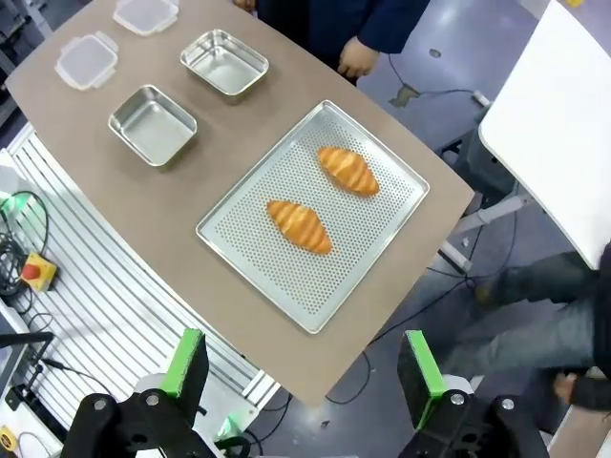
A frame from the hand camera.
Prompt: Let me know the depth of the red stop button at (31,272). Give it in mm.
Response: About 617 mm.

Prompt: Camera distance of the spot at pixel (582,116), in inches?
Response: About 34.9 in.

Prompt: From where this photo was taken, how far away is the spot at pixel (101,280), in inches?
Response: About 28.7 in.

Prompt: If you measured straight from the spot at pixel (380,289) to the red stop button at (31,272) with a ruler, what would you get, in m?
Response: About 0.790 m.

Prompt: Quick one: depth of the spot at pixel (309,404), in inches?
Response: About 24.3 in.

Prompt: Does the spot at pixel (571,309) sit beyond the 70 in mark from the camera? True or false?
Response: False.

